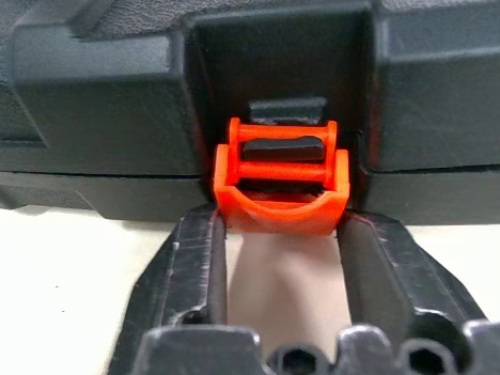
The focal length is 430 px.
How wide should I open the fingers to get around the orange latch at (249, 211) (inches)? Best guess: 1 inch.
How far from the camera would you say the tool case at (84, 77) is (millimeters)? It's about 76 millimeters away.
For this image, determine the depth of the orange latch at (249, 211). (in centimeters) Roughly 9 centimeters.
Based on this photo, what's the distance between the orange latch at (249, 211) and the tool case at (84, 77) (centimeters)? About 4 centimeters apart.
